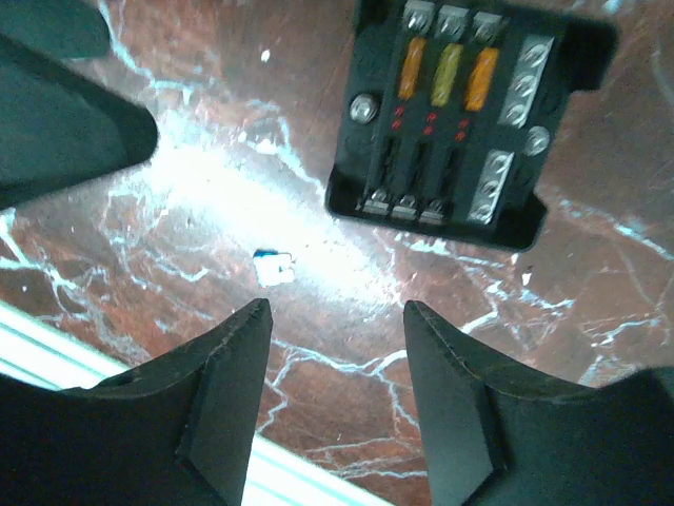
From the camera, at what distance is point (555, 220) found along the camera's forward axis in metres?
0.194

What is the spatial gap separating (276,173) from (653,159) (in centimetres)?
16.7

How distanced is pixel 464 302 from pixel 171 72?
17.8cm

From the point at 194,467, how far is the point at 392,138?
13.0 centimetres

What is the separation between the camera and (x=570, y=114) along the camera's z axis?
173 mm

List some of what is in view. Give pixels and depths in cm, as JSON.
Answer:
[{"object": "fuse box", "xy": [462, 116], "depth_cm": 15.4}]

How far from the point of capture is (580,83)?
14.8 cm

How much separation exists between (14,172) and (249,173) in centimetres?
12.0

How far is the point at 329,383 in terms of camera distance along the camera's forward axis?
25.0 centimetres

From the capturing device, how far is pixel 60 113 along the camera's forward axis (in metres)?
0.079

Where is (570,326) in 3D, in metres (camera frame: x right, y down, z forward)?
(0.122, 0.037, 0.218)

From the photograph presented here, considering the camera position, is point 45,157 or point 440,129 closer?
point 45,157

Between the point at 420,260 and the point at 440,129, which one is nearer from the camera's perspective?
the point at 440,129

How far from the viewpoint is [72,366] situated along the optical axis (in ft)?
0.863

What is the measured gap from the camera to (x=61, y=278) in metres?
0.234

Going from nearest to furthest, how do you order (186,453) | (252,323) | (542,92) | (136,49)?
(186,453) < (252,323) < (542,92) < (136,49)

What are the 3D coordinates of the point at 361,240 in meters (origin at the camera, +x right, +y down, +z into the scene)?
(0.011, -0.008, 0.207)

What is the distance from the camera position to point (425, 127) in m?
0.157
